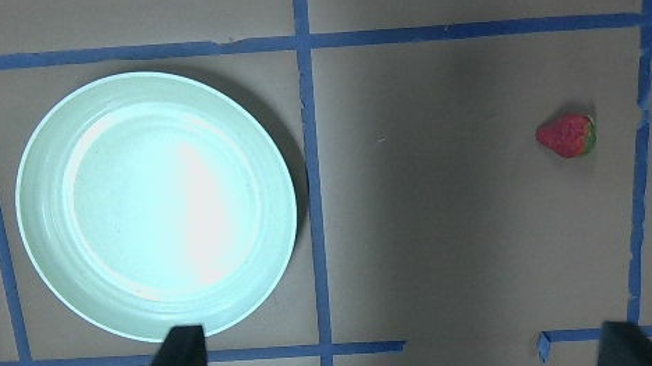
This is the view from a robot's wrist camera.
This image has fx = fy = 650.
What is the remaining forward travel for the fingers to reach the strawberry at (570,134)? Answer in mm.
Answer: approx. 292 mm
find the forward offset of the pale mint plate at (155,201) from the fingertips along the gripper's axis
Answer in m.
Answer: approx. 0.309 m
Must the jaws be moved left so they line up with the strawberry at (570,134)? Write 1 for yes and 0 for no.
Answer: 0
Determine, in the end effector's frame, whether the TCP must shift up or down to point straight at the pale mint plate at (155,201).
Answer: down
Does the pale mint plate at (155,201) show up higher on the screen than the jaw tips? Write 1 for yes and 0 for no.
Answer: 1
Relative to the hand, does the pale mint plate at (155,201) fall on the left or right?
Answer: left
